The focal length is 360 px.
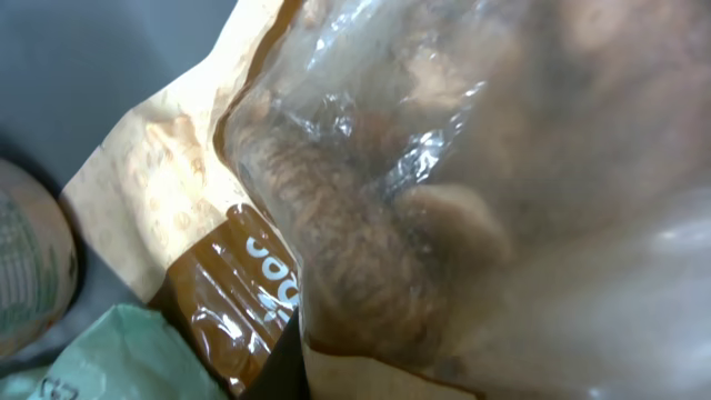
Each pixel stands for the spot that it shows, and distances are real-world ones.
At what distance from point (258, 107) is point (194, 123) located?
21mm

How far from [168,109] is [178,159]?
0.59 inches

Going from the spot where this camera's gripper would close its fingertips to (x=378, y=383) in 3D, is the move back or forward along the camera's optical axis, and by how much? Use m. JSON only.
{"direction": "back", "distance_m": 0.039}

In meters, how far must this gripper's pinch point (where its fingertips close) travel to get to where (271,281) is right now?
0.03

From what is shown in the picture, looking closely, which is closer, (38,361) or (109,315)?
(109,315)

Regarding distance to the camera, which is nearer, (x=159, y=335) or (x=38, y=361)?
(x=159, y=335)

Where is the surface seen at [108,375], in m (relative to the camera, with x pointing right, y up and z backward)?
(-0.066, -0.046, -0.095)

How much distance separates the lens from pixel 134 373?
9.8cm

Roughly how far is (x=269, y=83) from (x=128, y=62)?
43 millimetres

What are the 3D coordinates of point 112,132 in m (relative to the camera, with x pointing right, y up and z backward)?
(-0.075, 0.021, -0.110)

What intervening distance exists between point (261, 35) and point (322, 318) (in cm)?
7.8

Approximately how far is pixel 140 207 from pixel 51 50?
2.08 inches

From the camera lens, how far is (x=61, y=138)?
11.2 centimetres

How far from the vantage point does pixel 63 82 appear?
10.9 centimetres

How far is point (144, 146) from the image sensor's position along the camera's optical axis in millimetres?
109

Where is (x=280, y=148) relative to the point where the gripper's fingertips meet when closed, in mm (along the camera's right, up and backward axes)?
(-20, 48, -2)

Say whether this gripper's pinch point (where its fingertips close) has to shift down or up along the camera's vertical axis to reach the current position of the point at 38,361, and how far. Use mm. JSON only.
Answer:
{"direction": "down", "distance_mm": 22}

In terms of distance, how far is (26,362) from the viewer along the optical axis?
12.5 cm

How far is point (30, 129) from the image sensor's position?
0.11 metres

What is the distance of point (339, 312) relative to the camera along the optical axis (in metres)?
0.08

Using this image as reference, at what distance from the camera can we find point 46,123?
0.11m

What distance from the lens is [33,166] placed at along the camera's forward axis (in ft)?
0.38

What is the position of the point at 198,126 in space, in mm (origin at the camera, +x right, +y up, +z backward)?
(-47, 22, -107)

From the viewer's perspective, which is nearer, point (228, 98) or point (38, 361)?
point (228, 98)

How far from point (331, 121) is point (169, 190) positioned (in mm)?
54
